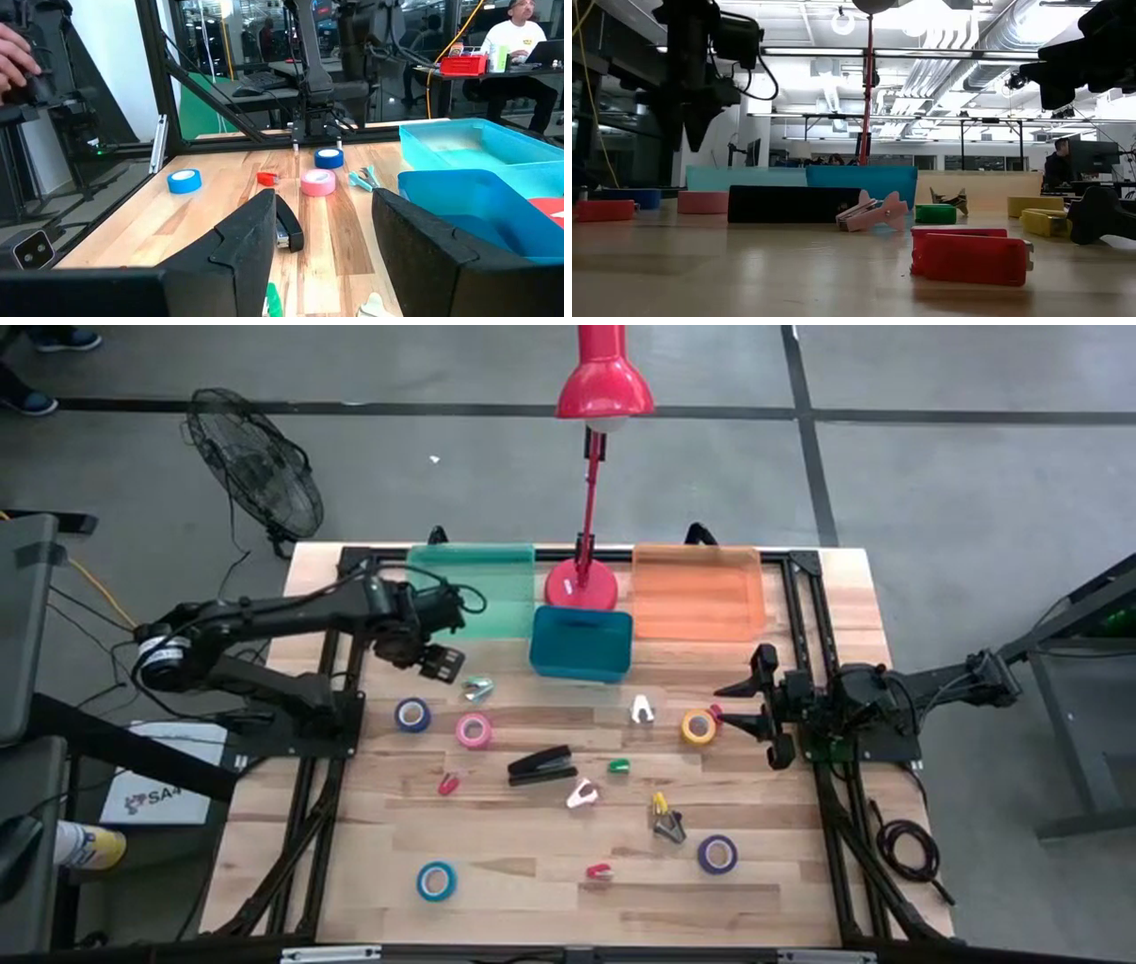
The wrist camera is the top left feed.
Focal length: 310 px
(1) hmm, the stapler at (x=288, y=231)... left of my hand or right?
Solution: left
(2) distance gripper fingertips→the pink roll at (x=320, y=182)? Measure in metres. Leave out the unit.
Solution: 0.411
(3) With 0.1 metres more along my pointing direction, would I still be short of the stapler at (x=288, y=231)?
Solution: yes
